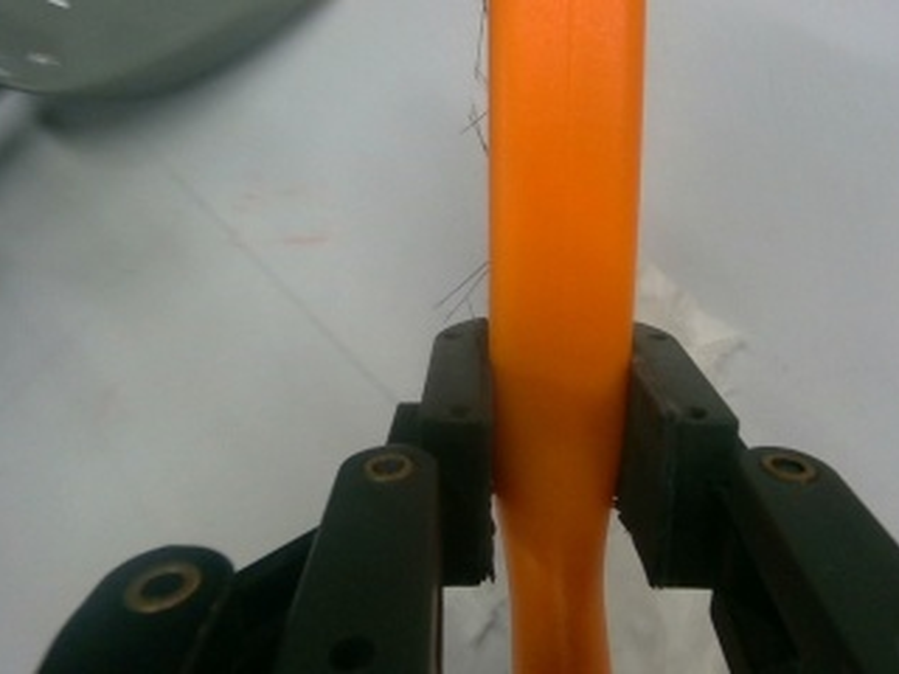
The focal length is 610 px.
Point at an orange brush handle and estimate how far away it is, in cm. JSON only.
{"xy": [566, 43], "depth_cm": 7.9}
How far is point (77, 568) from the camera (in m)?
0.218
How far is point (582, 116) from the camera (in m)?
0.081
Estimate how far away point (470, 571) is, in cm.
8.0
